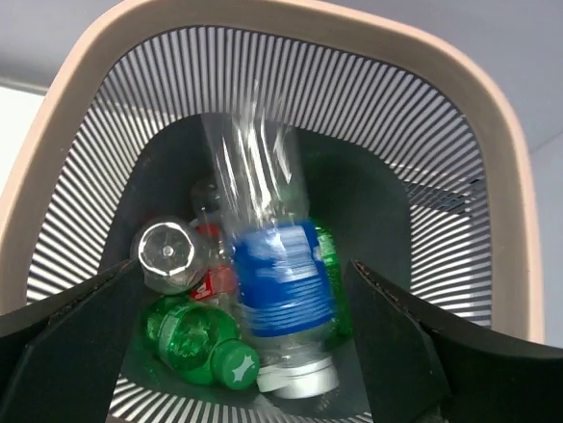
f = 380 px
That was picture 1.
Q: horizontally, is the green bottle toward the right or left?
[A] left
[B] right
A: A
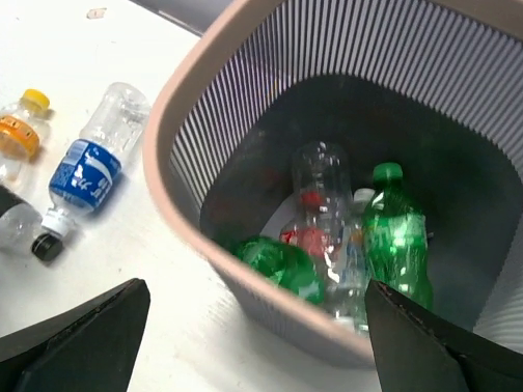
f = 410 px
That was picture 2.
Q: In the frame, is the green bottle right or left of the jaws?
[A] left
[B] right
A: B
